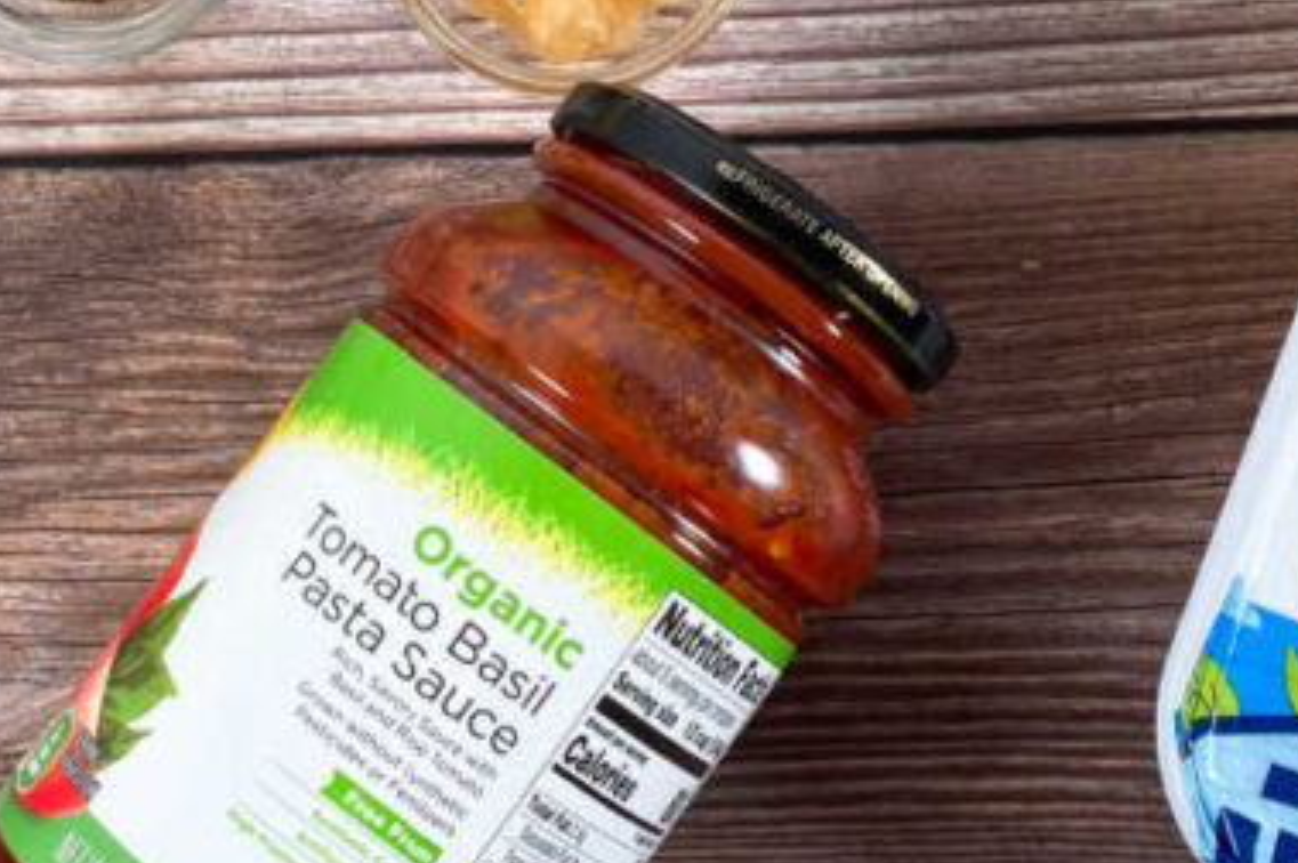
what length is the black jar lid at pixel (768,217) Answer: 5.9 centimeters
